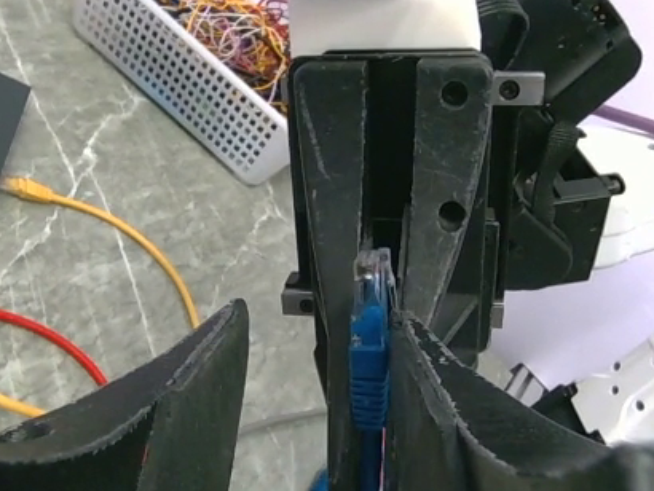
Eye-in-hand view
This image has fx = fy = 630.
How far from the camera would you say point (581, 428) is, in cm?
~48.7cm.
What's the 3D distance point (91, 421) to point (305, 326), in cm?
~52.2cm.
In this picture, how far from the camera is point (305, 326), in cm?
~59.9cm.
What's the distance from my viewpoint to point (184, 431), in cm?
~9.3cm.
In this picture, how far from the camera is point (91, 421), in cm?
~8.0cm.
